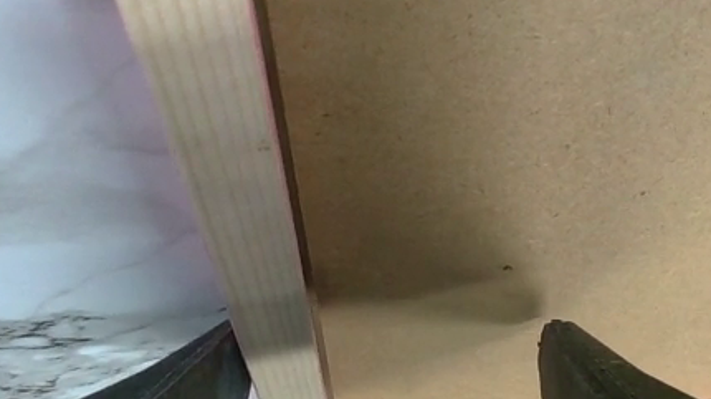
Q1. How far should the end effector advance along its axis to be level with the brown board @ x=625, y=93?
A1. 20 mm.

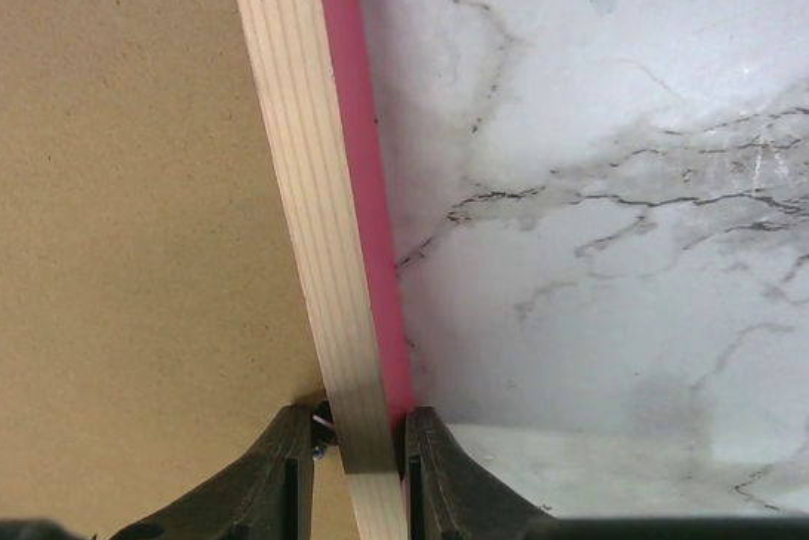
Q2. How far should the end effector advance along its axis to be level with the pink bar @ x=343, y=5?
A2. 27 mm.

